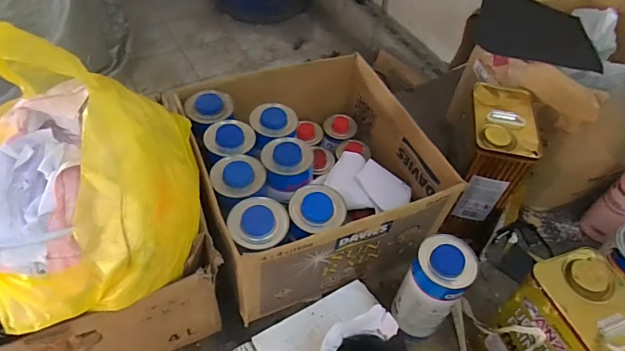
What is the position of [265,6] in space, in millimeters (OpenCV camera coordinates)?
(-263, -946, 2372)

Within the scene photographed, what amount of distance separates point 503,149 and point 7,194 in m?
0.657

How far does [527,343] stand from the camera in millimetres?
572

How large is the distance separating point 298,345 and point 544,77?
2.010 feet

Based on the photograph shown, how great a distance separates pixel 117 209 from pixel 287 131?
35.2 centimetres

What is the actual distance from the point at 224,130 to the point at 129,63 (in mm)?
1697

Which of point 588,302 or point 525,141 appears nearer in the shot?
point 588,302

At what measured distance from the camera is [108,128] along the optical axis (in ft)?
1.471

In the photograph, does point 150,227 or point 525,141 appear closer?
point 150,227

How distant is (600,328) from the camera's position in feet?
1.601

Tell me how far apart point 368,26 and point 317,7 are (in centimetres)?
31.3

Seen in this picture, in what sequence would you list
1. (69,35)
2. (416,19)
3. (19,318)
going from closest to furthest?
(19,318) → (69,35) → (416,19)

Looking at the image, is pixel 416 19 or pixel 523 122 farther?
pixel 416 19

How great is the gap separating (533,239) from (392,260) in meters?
0.308

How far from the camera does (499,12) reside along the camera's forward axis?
91.5 cm

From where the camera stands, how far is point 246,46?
2.397 m

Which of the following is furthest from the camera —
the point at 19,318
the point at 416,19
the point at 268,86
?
the point at 416,19

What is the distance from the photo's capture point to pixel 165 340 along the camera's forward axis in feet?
2.025

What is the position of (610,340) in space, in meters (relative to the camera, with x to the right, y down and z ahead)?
(0.334, 0.185, 0.475)

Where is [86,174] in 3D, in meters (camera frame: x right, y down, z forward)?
(-0.229, -0.001, 0.429)

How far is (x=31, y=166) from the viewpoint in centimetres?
45.1

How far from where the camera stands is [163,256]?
1.559 ft

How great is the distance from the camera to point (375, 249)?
2.258 feet
